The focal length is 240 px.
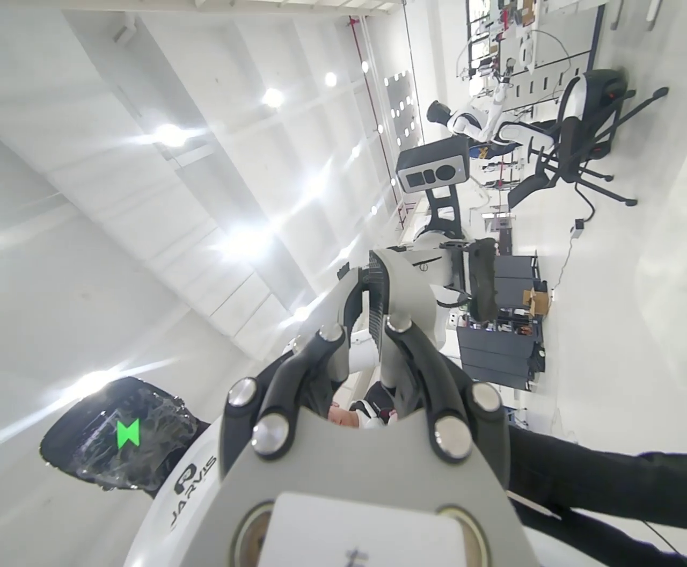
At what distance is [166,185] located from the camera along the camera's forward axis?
289.5 cm

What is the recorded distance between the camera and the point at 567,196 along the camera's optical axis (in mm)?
3010

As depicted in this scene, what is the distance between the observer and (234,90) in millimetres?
3520

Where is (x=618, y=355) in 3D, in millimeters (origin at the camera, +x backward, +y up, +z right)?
(-1797, -678, 1910)

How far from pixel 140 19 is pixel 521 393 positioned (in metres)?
7.947

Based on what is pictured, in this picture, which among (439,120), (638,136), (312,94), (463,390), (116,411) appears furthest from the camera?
(312,94)

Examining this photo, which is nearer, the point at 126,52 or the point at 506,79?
the point at 506,79

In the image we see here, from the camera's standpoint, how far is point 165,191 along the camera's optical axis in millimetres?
2891

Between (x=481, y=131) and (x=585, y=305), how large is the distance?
2.039 meters

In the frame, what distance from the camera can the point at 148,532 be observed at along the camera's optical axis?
1.019 feet

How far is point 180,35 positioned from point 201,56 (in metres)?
0.254

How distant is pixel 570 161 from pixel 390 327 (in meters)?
2.478

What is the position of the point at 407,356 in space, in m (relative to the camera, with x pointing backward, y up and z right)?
(-0.077, -0.029, 0.014)

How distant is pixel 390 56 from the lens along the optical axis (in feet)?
18.772

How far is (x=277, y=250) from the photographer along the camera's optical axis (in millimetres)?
4184

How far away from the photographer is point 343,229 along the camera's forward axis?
5.289 meters

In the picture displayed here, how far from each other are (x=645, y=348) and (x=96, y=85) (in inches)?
202.00

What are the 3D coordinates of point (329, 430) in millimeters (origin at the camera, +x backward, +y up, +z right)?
(-61, -42, -9)

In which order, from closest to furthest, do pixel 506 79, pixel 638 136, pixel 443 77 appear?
pixel 638 136 → pixel 506 79 → pixel 443 77

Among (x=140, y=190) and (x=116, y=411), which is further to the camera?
(x=140, y=190)

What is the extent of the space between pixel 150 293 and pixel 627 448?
4.689 meters

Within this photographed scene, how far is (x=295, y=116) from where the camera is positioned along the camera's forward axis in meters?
4.206

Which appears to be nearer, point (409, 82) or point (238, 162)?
point (238, 162)
